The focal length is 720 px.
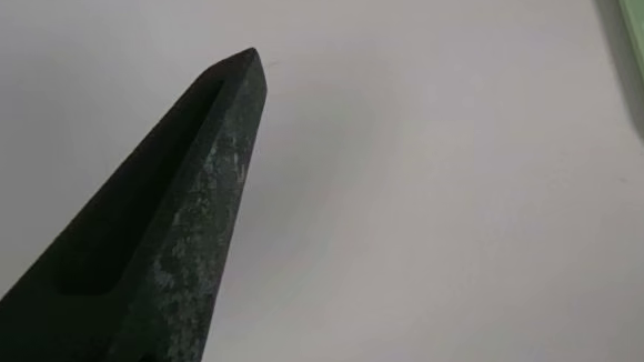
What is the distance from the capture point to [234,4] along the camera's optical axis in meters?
0.305

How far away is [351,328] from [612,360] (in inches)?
4.01

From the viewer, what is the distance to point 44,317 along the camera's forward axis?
78mm

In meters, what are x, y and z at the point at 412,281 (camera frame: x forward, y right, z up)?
(0.285, 0.036, -0.039)

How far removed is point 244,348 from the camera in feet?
0.965

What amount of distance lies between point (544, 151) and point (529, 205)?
2.3 centimetres

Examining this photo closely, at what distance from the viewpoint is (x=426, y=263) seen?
284 mm

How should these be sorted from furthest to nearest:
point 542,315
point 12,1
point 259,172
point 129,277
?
1. point 12,1
2. point 259,172
3. point 542,315
4. point 129,277

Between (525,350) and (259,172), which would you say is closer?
(525,350)

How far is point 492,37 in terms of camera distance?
11.25 inches

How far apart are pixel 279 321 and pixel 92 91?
0.392 feet

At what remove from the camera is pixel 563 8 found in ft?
0.924

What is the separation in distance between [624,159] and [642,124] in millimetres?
16

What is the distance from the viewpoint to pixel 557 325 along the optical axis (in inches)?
10.80

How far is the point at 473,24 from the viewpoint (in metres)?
0.288

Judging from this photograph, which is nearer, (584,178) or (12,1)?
(584,178)

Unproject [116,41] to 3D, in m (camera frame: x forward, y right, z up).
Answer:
(0.312, -0.082, 0.058)

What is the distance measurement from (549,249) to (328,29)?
4.99 inches

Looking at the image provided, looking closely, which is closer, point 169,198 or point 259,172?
point 169,198

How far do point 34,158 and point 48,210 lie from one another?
2.2cm

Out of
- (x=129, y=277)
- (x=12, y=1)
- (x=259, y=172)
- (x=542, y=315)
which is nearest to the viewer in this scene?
(x=129, y=277)

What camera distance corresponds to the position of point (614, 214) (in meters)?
0.273

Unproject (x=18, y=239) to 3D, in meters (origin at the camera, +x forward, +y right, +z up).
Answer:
(0.312, -0.115, -0.021)
